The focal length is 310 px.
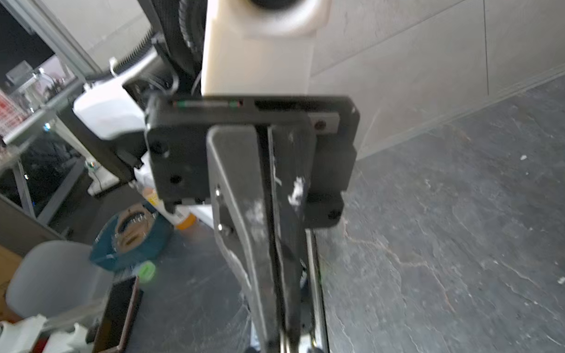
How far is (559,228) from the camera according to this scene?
0.42m

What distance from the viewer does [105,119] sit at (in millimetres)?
316

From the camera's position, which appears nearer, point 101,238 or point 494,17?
point 494,17

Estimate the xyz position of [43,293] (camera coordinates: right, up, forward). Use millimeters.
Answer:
(-726, -335, 945)

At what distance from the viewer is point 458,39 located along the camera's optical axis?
0.63 metres

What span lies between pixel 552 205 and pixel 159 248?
2.623ft

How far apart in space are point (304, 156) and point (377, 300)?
0.42m

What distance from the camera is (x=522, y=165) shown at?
0.51 metres

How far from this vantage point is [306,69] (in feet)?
0.45

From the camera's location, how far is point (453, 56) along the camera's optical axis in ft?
2.13

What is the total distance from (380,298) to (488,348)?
14.3 centimetres

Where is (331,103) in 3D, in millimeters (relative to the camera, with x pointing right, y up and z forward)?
(24, 34, 153)

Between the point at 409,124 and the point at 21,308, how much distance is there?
117.6 centimetres

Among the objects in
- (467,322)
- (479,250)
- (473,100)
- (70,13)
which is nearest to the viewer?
(467,322)

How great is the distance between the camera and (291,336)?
100mm

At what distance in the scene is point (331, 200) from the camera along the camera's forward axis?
0.17m

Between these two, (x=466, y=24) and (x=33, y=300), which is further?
(x=33, y=300)

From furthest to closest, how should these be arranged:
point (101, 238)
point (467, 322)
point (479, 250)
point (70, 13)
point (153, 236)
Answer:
1. point (101, 238)
2. point (153, 236)
3. point (70, 13)
4. point (479, 250)
5. point (467, 322)

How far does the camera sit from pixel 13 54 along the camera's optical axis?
0.70m

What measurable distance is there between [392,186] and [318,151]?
0.49 meters

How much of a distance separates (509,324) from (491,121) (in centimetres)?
36.5

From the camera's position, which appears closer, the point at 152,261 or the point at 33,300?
the point at 152,261

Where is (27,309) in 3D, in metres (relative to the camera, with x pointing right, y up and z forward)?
(-0.744, -0.364, 0.906)
